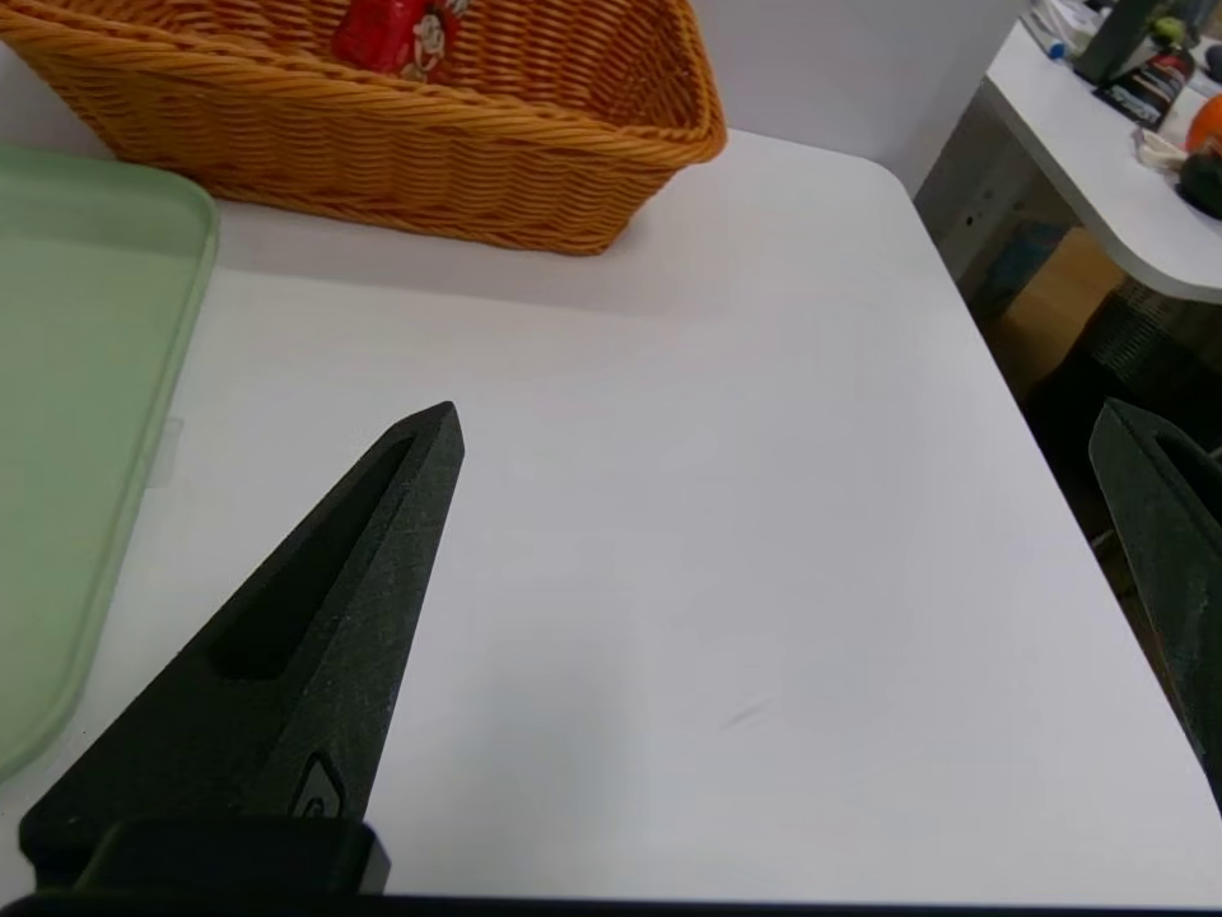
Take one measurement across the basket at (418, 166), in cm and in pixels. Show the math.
True size: about 26.6 cm
Edges: (89, 127), (726, 127)
Size in pixels = 726 - 89 = 637 px
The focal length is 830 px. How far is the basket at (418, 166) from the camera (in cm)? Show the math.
Distance = focal length * true size / size in pixels = 830 * 26.6 / 637 = 34.7 cm
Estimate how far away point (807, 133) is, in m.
0.572
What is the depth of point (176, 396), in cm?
30.2
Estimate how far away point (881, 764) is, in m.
0.296
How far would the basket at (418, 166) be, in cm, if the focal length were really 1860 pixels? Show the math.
Distance = focal length * true size / size in pixels = 1860 * 26.6 / 637 = 77.7 cm
